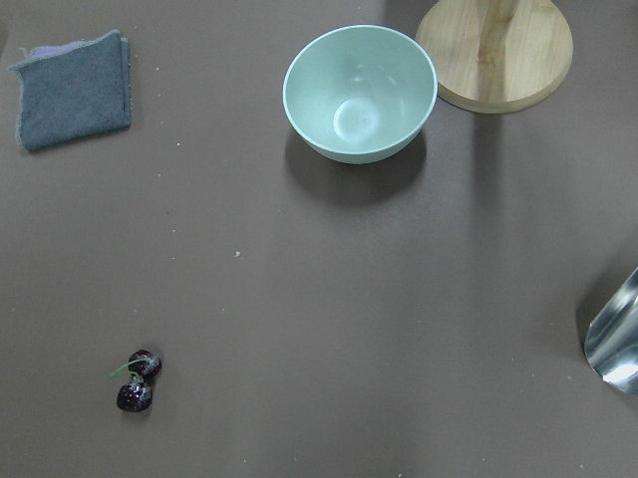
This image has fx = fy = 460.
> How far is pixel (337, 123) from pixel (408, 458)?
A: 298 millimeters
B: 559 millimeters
A
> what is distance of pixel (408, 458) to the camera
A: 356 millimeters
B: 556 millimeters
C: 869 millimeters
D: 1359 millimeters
A
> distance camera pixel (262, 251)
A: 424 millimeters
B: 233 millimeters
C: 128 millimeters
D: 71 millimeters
A
